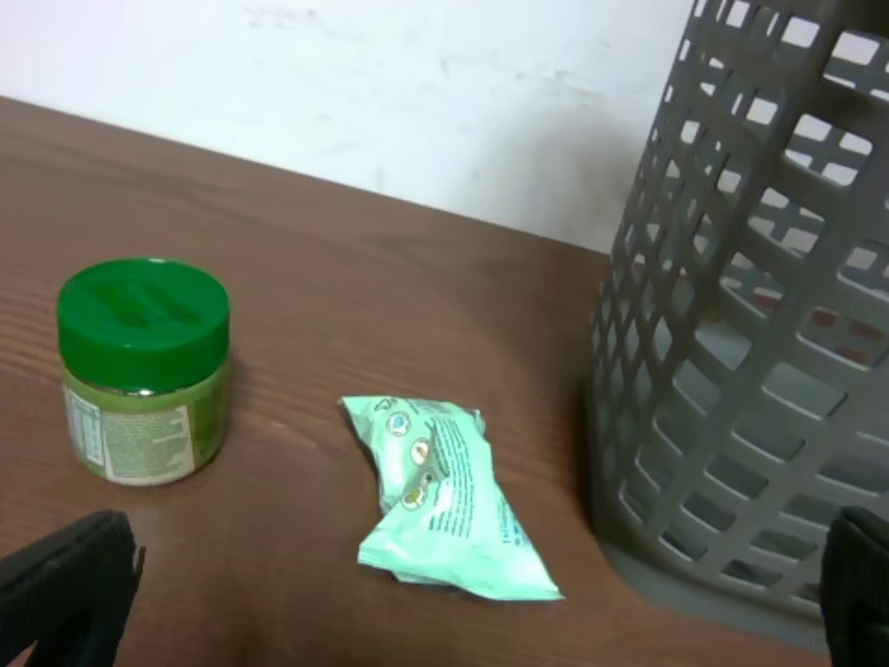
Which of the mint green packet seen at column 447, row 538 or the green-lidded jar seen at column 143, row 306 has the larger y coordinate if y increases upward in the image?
The green-lidded jar.
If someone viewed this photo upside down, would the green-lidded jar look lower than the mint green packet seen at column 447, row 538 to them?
Yes.
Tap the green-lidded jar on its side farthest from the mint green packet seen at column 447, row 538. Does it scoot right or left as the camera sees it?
Right.
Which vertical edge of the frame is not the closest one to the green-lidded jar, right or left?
Right.
